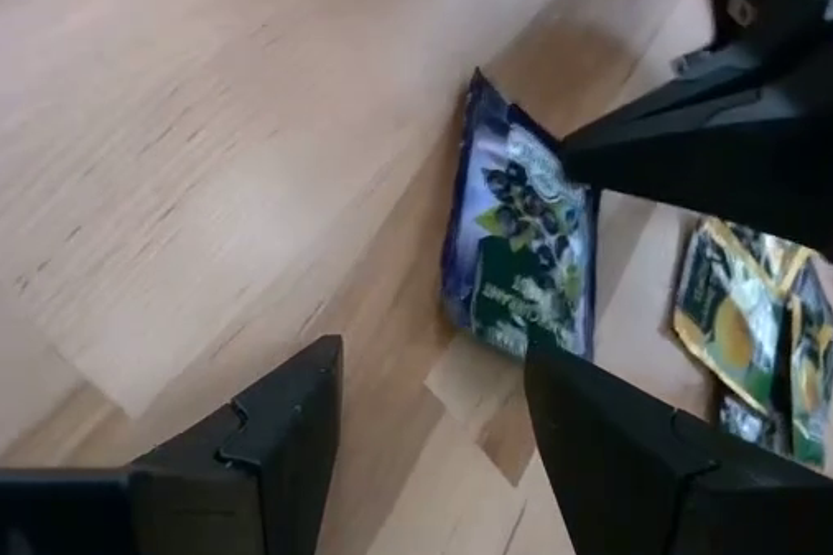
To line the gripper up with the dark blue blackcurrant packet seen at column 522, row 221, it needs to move 1 inch right.
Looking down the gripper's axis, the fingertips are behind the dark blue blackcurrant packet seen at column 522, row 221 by 2 inches.
